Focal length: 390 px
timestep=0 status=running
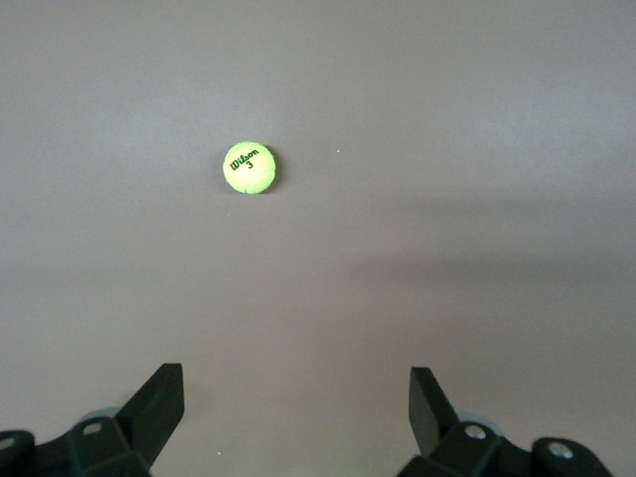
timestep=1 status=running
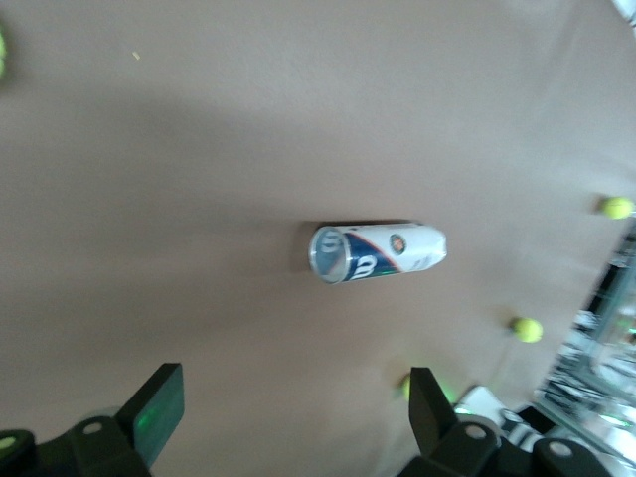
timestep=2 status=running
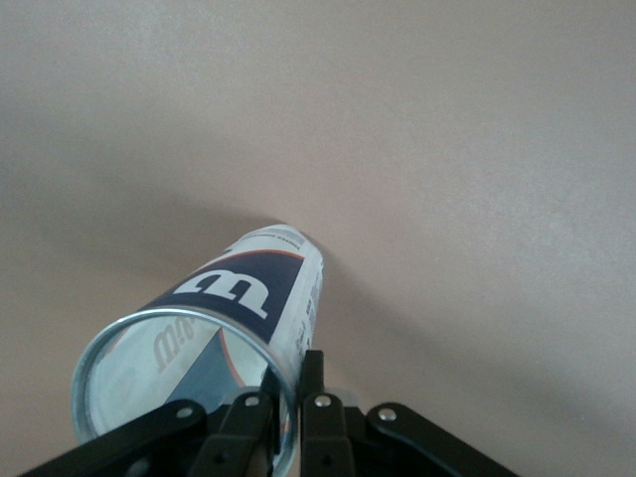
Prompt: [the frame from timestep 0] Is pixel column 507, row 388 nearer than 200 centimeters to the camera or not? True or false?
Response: True.

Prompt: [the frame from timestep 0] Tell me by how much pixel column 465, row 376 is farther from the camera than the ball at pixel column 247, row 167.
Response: 11.9 centimeters.

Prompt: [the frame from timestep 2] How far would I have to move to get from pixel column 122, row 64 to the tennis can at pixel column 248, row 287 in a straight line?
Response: 25.7 centimeters.

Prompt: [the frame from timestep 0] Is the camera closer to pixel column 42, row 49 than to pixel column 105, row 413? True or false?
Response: True.

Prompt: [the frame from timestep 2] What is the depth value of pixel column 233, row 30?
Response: 29.7 centimeters.

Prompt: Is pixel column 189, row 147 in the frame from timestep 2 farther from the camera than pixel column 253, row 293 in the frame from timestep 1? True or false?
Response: False.

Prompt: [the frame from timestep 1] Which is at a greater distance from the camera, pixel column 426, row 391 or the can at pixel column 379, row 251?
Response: The can at pixel column 379, row 251.

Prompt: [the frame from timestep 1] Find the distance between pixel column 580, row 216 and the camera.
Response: 108.9 centimeters.

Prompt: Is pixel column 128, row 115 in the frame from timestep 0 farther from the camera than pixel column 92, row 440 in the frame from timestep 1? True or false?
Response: True.

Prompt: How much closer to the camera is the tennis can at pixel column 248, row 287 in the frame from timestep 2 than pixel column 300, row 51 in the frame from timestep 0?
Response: 36.7 centimeters.

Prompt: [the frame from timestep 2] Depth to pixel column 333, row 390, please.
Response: 34.9 centimeters.

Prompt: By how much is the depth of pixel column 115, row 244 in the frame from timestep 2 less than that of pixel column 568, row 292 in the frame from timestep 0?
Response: 24.8 centimeters.

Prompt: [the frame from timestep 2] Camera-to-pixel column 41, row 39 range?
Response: 30.5 centimeters.

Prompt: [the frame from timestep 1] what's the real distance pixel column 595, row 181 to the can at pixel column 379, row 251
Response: 89.0 centimeters.

